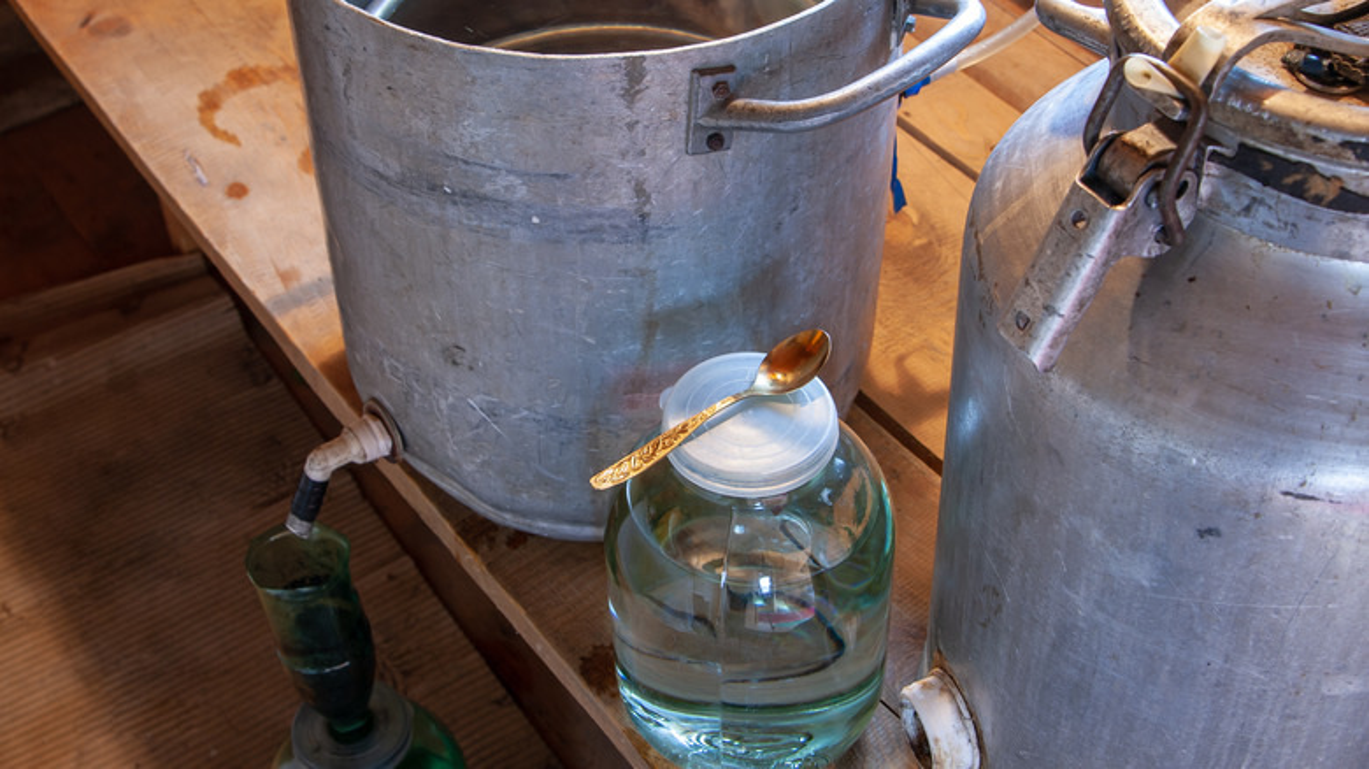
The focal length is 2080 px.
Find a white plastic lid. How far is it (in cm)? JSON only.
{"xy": [750, 431], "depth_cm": 108.1}
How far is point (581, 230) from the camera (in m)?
1.105
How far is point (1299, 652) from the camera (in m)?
0.948
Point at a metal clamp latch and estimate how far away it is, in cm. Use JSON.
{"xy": [1111, 213], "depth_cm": 84.1}
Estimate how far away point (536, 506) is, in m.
1.289
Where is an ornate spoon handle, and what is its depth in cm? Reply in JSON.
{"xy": [660, 445], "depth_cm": 107.9}
